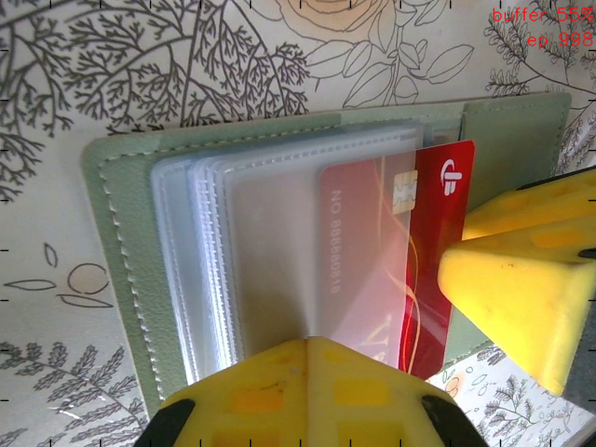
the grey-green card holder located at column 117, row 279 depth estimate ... 8 cm
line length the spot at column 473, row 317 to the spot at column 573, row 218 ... 4 cm
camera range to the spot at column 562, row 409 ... 27 cm
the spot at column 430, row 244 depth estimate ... 11 cm
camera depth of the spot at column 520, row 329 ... 9 cm
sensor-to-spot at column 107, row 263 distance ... 8 cm
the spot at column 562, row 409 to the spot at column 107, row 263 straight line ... 33 cm
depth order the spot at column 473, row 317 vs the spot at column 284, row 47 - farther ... the spot at column 473, row 317
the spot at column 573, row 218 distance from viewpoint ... 10 cm
